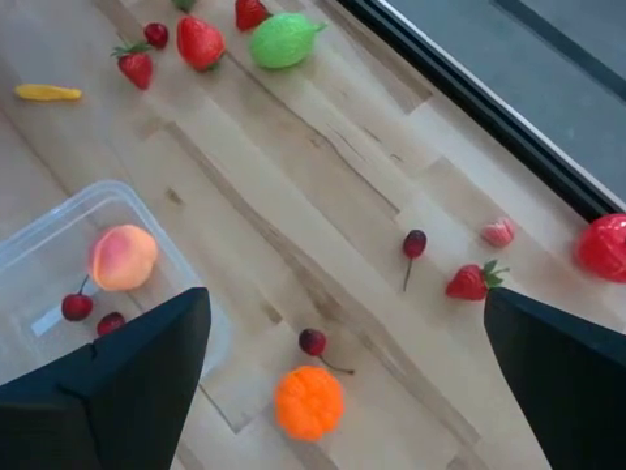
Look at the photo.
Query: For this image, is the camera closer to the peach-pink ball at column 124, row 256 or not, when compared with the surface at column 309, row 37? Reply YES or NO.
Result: YES
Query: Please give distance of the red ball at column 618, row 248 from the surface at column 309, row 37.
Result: About 33.3 cm, straight-line.
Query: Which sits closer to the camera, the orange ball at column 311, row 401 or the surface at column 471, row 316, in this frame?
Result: The orange ball at column 311, row 401 is closer.
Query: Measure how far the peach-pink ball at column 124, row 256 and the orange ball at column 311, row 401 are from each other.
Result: About 18.1 cm, straight-line.
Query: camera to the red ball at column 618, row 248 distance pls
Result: 33.5 cm or so.
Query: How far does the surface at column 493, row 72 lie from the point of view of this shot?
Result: Close to 145.3 cm.
